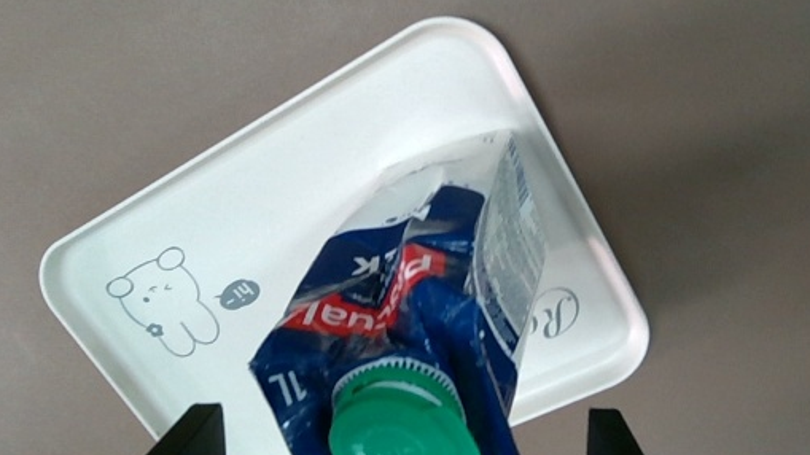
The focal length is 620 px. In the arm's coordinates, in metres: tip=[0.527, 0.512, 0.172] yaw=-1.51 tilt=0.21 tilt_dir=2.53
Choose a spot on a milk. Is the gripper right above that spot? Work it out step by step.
Milk: pixel (417, 357)
Spot straight below the gripper: (412, 423)
Gap right in the image ≈ 0.006 m
Gap up in the image ≈ 0.030 m
Image right, in the arm's axes = (cos(yaw), sin(yaw)) = (cos(-1.51), sin(-1.51)) = (0.061, -0.998)
Image up, in the arm's axes = (-sin(yaw), cos(yaw)) = (0.998, 0.061)
Move = gap right * image right + gap up * image up = 0.006 * (0.061, -0.998) + 0.030 * (0.998, 0.061) = (0.030, -0.004) m
Target = tip + move = (0.527, 0.512) + (0.030, -0.004) = (0.557, 0.508) m
Length of the move = sqrt(0.030^2 + (-0.004)^2) = 0.030 m
Lined up (within 0.02 m)? 0.030 >= 0.02, so no
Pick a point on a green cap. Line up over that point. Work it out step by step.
Green cap: pixel (398, 441)
Spot straight below the gripper: (412, 423)
Gap right in the image ≈ 0.003 m
Gap up in the image ≈ 0.015 m (measured in the arm's xy plane; from this camera angle, the point appears below the landing spot)
Image right, in the arm's axes = (cos(yaw), sin(yaw)) = (cos(-1.51), sin(-1.51)) = (0.061, -0.998)
Image up, in the arm's axes = (-sin(yaw), cos(yaw)) = (0.998, 0.061)
Move = gap right * image right + gap up * image up = 0.003 * (0.061, -0.998) + 0.015 * (0.998, 0.061) = (0.015, -0.002) m
Target = tip + move = (0.527, 0.512) + (0.015, -0.002) = (0.542, 0.510) m
Length of the move = sqrt(0.015^2 + (-0.002)^2) = 0.015 m
Lined up before moving (within 0.02 m)? 0.015 < 0.02, so yes
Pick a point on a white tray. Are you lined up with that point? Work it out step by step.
White tray: pixel (323, 213)
Spot straight below the gripper: (412, 423)
Gap right in the image ≈ -0.080 m
Gap up in the image ≈ 0.003 m
Image right, in the arm's axes = (cos(yaw), sin(yaw)) = (cos(-1.51), sin(-1.51)) = (0.061, -0.998)
Image up, in the arm's axes = (-sin(yaw), cos(yaw)) = (0.998, 0.061)
Move = gap right * image right + gap up * image up = -0.080 * (0.061, -0.998) + 0.003 * (0.998, 0.061) = (-0.002, 0.080) m
Target = tip + move = (0.527, 0.512) + (-0.002, 0.080) = (0.525, 0.592) m
Length of the move = sqrt((-0.002)^2 + 0.080^2) = 0.080 m
Lined up (within 0.02 m)? 0.080 >= 0.02, so no
